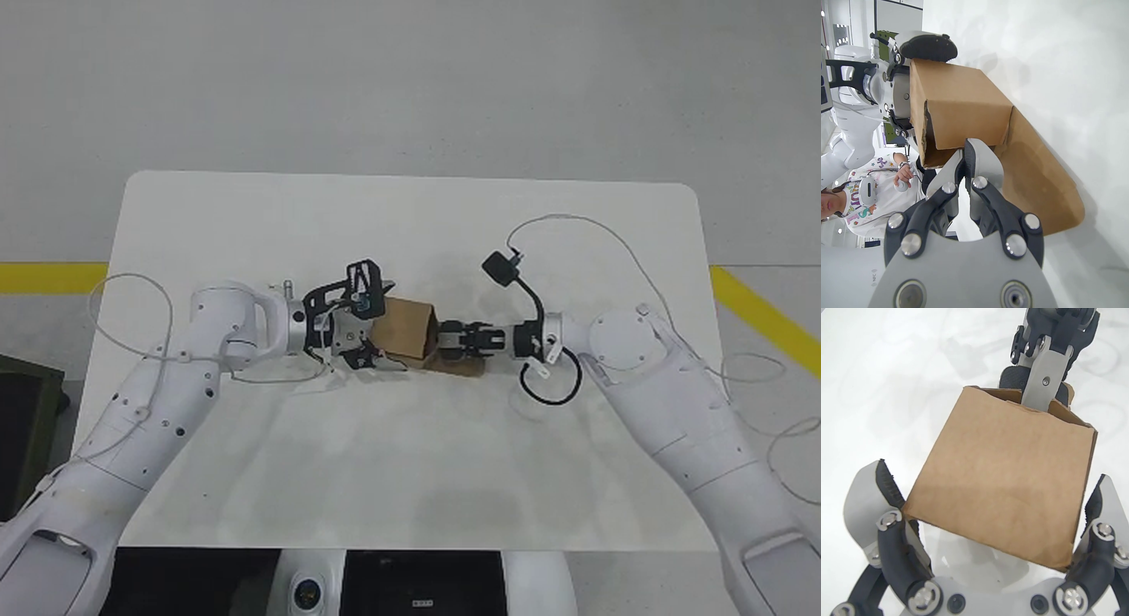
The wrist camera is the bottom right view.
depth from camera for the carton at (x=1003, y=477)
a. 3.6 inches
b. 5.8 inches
a. 3.6 inches
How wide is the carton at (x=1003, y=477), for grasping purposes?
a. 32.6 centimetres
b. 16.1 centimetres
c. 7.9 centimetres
c. 7.9 centimetres
